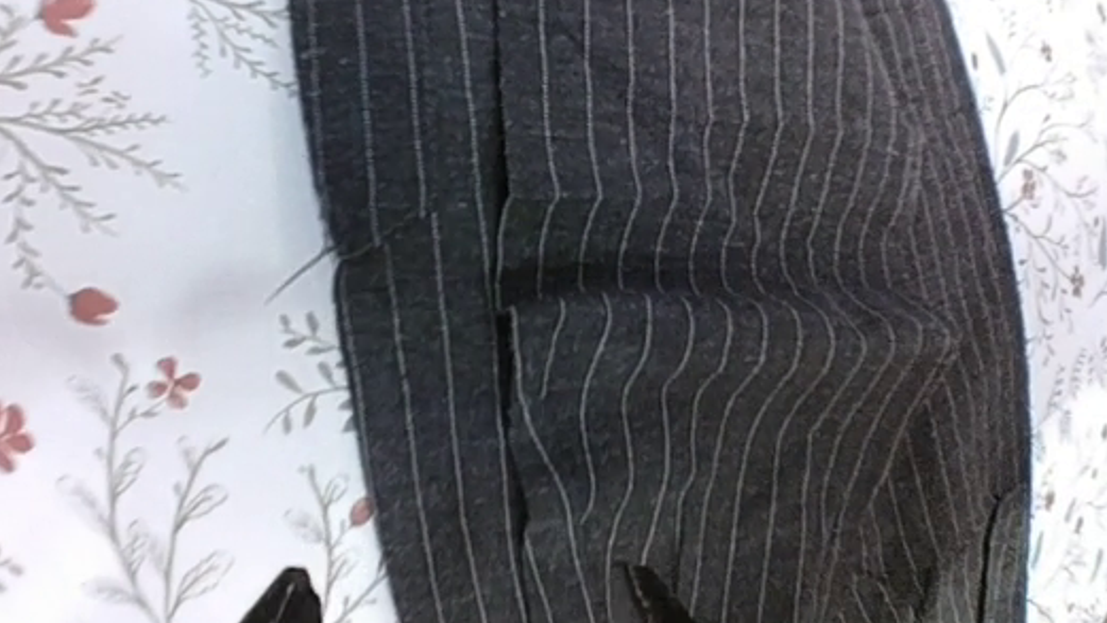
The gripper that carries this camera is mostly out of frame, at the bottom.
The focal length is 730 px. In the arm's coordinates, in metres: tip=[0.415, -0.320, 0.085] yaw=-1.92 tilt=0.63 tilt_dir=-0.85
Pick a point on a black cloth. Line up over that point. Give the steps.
Black cloth: pixel (676, 300)
Going straight down, the gripper lands at: (358, 476)
Gap right in the picture ≈ 0.075 m
Gap up in the picture ≈ 0.043 m
Picture right, in the arm's axes = (cos(yaw), sin(yaw)) = (cos(-1.92), sin(-1.92)) = (-0.342, -0.940)
Picture up, in the arm's axes = (-sin(yaw), cos(yaw)) = (0.940, -0.342)
Move = gap right × picture right + gap up × picture up = 0.075 × (-0.342, -0.940) + 0.043 × (0.940, -0.342) = (0.015, -0.085) m
New position = tip + move = (0.415, -0.320) + (0.015, -0.085) = (0.430, -0.405) m
Length of the move = √(0.015² + (-0.085)²) = 0.086 m
Lined up to begin with (within 0.02 m)? 0.086 ≥ 0.02, so no
